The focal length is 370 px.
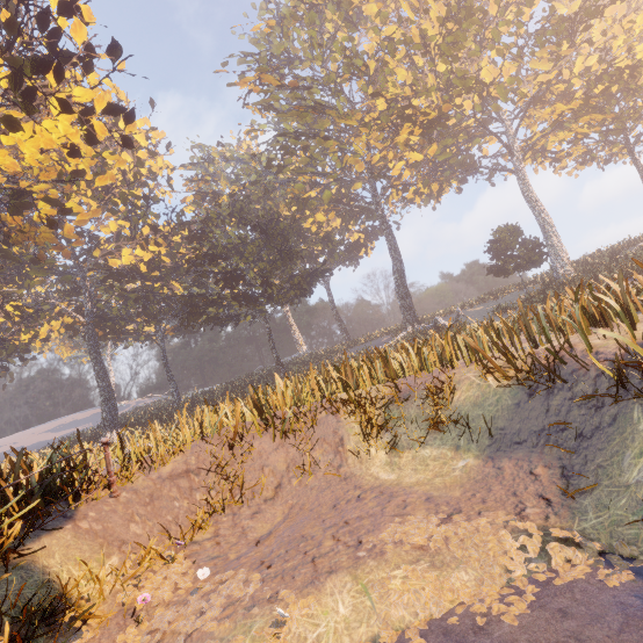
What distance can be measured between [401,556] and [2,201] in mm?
24231

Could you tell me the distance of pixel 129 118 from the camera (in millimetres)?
14816

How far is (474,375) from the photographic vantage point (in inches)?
311

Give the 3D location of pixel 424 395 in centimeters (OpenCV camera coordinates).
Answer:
(218, 155, 804)

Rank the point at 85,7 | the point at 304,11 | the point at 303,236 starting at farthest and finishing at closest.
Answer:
1. the point at 303,236
2. the point at 304,11
3. the point at 85,7

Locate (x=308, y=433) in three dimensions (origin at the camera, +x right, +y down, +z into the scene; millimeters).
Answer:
(-321, 2586, 8754)

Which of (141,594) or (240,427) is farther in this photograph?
(240,427)

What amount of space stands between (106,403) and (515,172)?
4283 cm

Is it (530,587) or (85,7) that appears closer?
(530,587)

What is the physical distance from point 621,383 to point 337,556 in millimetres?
4321

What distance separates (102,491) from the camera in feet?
22.1

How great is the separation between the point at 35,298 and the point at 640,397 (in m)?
41.9

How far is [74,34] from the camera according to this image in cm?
1283

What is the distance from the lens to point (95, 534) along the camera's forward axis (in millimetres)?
5866

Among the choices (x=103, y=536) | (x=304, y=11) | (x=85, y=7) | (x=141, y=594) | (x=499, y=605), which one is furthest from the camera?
(x=304, y=11)

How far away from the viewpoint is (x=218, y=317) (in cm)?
3605

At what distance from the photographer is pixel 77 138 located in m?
15.1

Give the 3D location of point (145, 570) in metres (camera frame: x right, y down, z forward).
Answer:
(-2.53, 3.56, 5.44)

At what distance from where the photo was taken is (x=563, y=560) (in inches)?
155

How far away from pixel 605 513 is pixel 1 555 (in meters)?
7.35

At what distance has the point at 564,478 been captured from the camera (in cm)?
501

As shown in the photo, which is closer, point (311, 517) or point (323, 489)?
point (311, 517)

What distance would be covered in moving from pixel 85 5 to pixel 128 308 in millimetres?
29397
